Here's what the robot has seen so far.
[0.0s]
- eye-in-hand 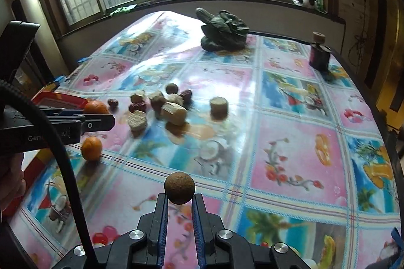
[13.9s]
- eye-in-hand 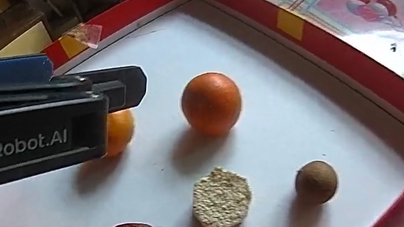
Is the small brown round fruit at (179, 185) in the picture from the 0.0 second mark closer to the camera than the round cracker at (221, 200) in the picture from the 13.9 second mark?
Yes
